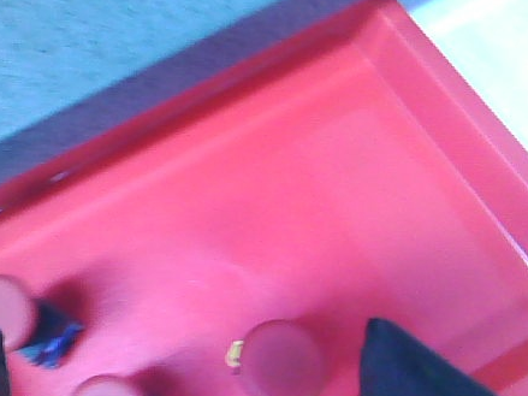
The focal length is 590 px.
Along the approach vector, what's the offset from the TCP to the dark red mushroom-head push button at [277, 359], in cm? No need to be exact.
12
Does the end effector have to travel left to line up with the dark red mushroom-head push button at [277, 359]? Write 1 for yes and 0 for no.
0
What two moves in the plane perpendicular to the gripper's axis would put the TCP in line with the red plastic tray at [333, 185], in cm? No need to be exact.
right 9 / down 4
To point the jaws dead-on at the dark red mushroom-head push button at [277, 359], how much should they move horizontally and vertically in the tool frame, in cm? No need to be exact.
right 4 / down 8
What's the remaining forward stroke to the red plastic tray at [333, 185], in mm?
240
